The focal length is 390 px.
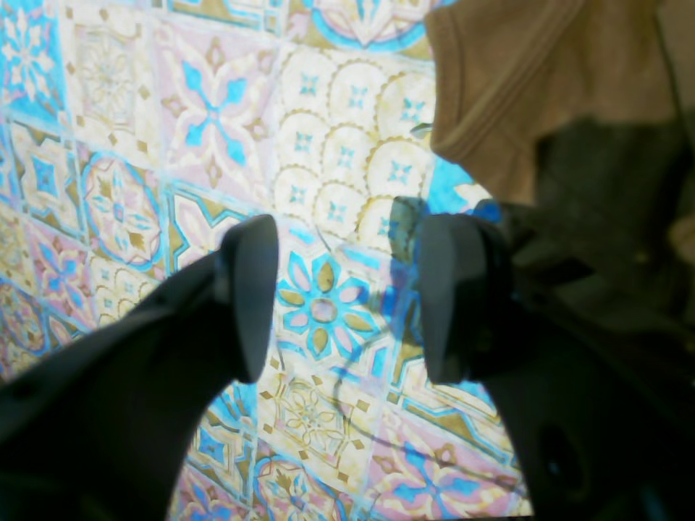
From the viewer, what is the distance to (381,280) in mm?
214

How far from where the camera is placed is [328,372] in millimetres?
253

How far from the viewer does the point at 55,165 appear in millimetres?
323

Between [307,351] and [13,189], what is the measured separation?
323 millimetres

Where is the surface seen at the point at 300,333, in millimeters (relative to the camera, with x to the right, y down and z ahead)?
(-30, 47, 253)

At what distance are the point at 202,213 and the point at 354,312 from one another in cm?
12.2

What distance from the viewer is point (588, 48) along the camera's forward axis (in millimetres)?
139

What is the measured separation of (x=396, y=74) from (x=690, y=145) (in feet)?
0.382

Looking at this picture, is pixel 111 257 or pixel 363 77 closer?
pixel 363 77

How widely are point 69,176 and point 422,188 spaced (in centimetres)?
29.0

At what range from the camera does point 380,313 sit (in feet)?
0.727

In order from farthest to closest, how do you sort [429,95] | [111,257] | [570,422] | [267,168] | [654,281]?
[111,257], [267,168], [429,95], [654,281], [570,422]

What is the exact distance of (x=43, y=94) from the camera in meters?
0.303

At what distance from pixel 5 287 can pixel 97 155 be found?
25.9cm

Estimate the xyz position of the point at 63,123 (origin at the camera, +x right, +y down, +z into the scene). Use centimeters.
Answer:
(-21.3, -10.3, 30.3)

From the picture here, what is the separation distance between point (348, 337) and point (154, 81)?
19.7cm

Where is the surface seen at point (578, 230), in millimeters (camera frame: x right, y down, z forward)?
(86, -11, 143)

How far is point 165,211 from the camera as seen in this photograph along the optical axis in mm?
278

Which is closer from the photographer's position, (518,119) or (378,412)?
(518,119)

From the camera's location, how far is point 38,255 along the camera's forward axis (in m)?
0.381

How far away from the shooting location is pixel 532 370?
3.10 inches

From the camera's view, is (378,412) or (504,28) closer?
(504,28)

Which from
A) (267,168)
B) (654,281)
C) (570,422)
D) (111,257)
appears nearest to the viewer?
(570,422)
